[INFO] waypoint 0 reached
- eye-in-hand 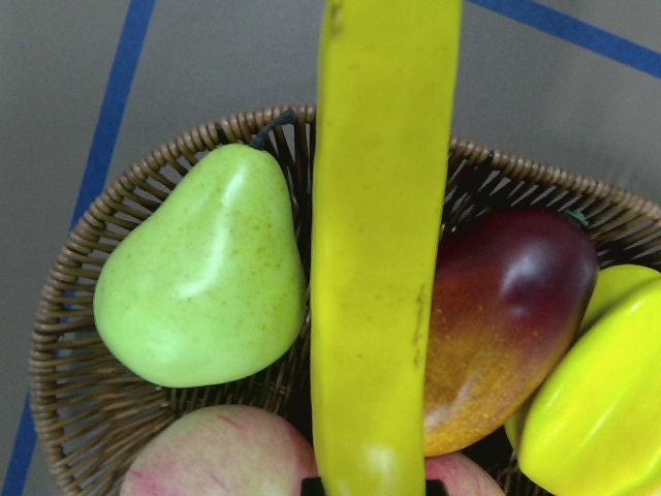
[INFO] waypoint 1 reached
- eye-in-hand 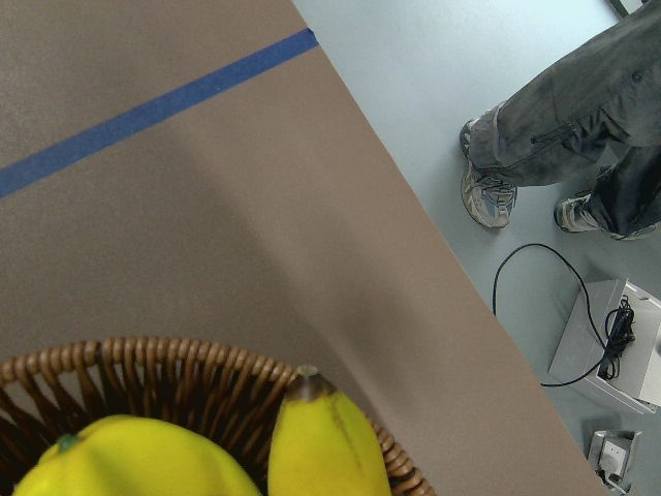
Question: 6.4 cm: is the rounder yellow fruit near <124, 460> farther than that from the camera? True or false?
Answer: True

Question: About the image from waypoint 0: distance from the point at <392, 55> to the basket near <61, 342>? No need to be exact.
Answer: 17 cm

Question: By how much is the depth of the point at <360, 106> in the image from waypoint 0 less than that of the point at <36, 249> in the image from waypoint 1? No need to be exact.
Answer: 5 cm

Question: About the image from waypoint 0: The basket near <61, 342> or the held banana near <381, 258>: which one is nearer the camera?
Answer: The held banana

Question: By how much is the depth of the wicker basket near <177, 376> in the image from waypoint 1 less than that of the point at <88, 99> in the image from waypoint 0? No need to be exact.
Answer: 5 cm

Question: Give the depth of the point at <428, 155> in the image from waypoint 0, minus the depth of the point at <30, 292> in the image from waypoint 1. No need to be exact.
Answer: -4 cm

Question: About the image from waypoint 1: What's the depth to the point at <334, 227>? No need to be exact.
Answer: 22 cm

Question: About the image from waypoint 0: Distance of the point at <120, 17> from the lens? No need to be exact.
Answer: 21 cm

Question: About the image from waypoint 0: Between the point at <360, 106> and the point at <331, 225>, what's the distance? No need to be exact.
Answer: 4 cm

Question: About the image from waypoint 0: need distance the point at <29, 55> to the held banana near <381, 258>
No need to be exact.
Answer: 19 cm

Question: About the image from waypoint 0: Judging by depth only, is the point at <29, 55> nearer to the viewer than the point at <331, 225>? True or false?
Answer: False

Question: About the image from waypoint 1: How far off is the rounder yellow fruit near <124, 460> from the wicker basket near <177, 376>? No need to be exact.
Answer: 5 cm

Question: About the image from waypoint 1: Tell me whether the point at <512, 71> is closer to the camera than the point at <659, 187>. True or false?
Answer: False

